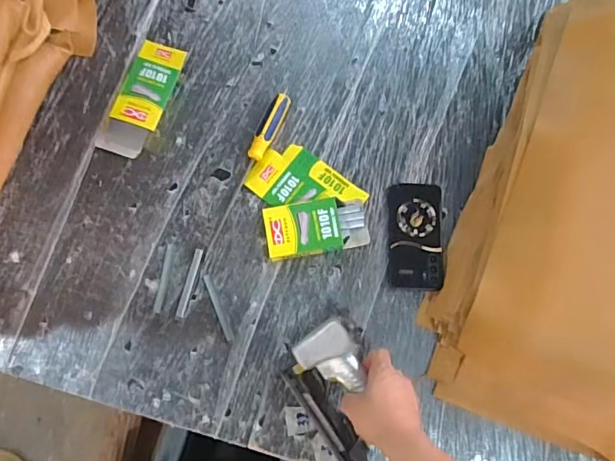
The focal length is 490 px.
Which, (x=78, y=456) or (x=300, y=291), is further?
(x=78, y=456)

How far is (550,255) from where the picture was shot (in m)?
0.64

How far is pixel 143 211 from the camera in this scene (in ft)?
2.44

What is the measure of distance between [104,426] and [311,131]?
0.90 m

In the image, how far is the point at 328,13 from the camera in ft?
2.69

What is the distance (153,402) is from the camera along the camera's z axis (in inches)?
26.97

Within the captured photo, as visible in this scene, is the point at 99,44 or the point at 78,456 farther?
the point at 78,456

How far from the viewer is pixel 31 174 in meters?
0.75

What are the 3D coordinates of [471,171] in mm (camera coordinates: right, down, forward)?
(259, -93, 764)

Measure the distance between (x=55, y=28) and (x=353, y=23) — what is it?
0.47 metres

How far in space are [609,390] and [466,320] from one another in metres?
0.20

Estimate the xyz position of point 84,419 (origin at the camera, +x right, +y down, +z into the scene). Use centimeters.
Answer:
(-53.8, 45.8, 118.3)

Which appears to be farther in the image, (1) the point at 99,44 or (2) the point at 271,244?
(1) the point at 99,44

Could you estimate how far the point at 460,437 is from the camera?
678mm

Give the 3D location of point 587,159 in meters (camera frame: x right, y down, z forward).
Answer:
(0.385, -0.098, 0.662)

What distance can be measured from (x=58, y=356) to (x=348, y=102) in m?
0.58

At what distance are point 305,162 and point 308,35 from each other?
0.23 meters

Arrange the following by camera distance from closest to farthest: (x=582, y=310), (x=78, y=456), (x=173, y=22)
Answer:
1. (x=582, y=310)
2. (x=173, y=22)
3. (x=78, y=456)

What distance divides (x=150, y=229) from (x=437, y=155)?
0.46 metres

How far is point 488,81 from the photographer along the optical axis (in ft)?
2.61

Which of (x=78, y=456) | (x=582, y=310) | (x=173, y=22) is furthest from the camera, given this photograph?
(x=78, y=456)

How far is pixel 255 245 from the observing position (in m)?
0.73

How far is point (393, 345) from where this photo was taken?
27.72 inches
